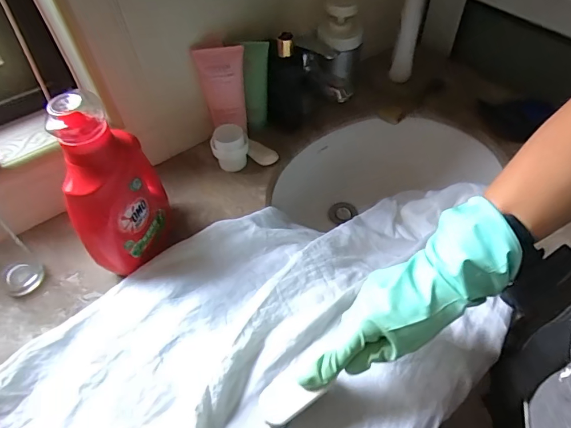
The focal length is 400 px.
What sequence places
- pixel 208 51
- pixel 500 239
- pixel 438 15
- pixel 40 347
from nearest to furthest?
pixel 500 239 → pixel 40 347 → pixel 208 51 → pixel 438 15

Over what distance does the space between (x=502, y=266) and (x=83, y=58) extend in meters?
0.569

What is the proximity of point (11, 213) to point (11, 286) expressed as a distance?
10.1cm

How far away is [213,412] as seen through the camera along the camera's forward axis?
428mm

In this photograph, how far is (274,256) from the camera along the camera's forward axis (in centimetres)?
56.1

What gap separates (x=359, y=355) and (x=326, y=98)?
467 mm

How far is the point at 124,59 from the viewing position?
23.10 inches

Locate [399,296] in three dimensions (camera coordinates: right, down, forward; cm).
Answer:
(10.7, 7.7, 37.7)

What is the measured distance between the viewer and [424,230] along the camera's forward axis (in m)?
0.631

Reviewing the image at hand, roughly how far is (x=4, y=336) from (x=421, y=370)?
0.513 metres

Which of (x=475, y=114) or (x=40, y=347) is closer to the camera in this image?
(x=40, y=347)

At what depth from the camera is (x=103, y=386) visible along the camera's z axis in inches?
17.68

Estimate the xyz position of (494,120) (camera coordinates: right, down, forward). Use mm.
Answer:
(374, -167, 711)

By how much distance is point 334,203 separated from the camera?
32.30 inches

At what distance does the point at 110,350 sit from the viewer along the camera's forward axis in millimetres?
469

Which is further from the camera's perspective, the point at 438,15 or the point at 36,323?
the point at 438,15

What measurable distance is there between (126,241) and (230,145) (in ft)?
0.712

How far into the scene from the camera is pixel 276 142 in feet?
2.444

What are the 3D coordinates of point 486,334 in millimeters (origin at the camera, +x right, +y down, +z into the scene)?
(241, 144, 479)

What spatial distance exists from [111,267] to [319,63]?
454 mm

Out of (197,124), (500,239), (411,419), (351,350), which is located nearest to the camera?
(500,239)

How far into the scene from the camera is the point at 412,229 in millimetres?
667

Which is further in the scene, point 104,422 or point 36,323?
point 36,323
